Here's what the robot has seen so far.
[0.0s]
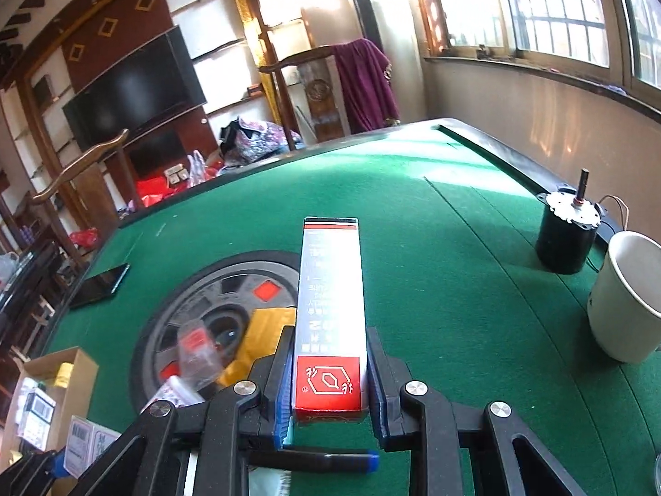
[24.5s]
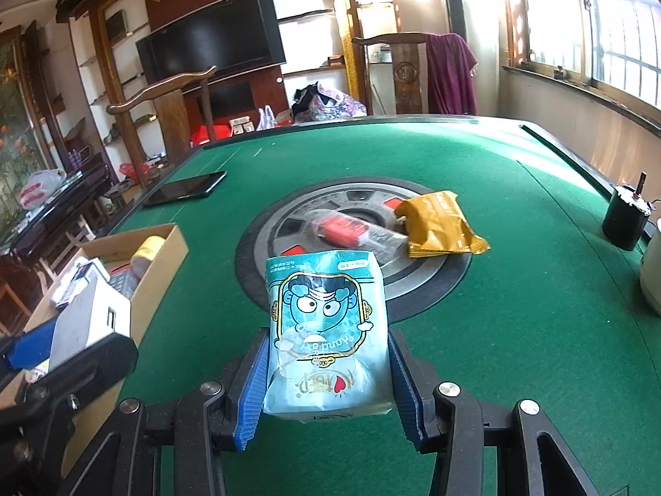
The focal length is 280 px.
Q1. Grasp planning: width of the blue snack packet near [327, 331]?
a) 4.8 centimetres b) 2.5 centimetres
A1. a

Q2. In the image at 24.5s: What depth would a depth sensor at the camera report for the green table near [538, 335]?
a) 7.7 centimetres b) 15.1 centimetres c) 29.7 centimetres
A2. b

